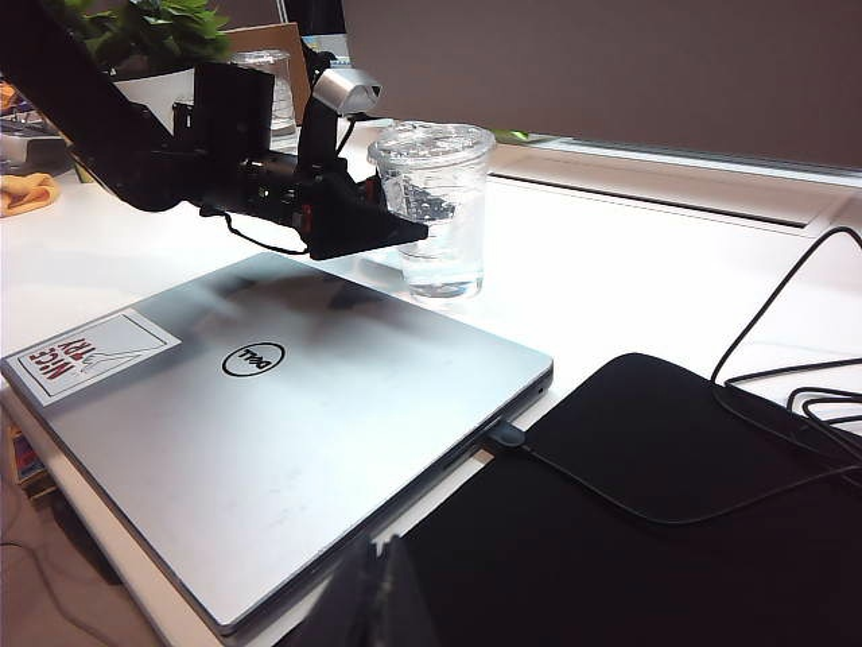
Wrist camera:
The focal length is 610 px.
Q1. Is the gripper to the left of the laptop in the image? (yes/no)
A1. no

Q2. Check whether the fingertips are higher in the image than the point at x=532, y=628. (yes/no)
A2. yes

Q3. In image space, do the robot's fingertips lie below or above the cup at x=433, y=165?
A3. below

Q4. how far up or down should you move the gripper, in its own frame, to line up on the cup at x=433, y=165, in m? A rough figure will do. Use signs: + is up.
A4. -0.04

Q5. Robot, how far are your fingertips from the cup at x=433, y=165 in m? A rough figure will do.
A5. 0.35

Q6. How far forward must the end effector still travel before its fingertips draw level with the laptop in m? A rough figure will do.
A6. 0.21

